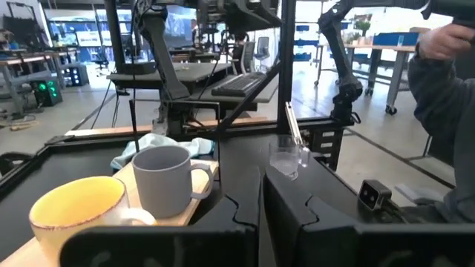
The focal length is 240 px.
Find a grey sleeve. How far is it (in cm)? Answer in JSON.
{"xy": [442, 93], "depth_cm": 52.5}
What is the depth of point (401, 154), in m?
2.452
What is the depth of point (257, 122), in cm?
86.3
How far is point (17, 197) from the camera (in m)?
0.494
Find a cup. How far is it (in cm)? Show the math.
Position in the image: (168, 196)
Edges: (137, 188), (211, 170)
Apparent size = √((211 − 137)² + (188 − 170)²) = 76 px
Real size ≈ 10.8 cm
Distance from the camera = focal length × real size ÷ apparent size = 240 × 10.8 ÷ 76 = 34.1 cm
